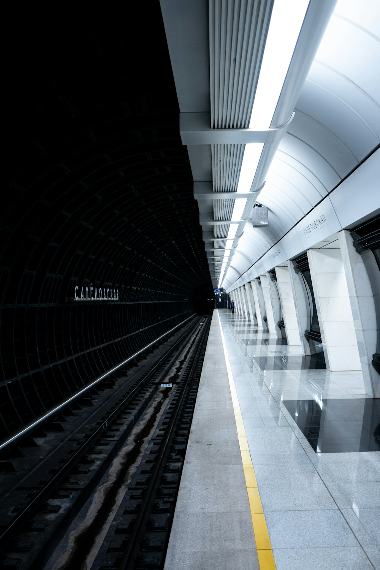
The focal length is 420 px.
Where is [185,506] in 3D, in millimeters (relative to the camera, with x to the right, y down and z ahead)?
(-44, 2075, 3918)

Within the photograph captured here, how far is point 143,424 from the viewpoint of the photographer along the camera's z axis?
8984 mm

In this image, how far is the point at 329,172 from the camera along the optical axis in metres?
7.93

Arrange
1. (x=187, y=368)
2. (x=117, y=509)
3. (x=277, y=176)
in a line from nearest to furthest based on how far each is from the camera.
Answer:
(x=117, y=509), (x=277, y=176), (x=187, y=368)

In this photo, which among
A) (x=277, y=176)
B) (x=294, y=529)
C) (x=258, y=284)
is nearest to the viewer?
(x=294, y=529)

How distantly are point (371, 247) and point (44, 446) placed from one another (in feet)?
22.5

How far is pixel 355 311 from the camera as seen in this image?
27.1 feet

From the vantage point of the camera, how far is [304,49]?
316 centimetres

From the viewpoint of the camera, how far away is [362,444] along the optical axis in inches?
218

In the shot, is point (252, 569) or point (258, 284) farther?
point (258, 284)

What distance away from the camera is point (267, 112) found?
4.24m

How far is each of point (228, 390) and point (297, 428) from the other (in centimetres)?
272

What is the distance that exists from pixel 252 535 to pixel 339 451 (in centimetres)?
238

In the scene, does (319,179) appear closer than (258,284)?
Yes

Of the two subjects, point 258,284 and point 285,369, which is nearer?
point 285,369

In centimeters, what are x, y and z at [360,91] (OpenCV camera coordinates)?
(228, -259, 562)

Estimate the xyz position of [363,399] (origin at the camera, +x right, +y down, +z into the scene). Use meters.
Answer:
(3.28, 2.15, 7.90)

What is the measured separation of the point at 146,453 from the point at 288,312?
11.3m

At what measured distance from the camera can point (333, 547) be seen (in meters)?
3.24

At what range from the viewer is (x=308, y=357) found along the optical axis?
46.1 ft

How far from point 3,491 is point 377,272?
7330 mm

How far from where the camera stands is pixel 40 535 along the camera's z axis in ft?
15.0

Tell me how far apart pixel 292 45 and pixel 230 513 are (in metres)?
3.90
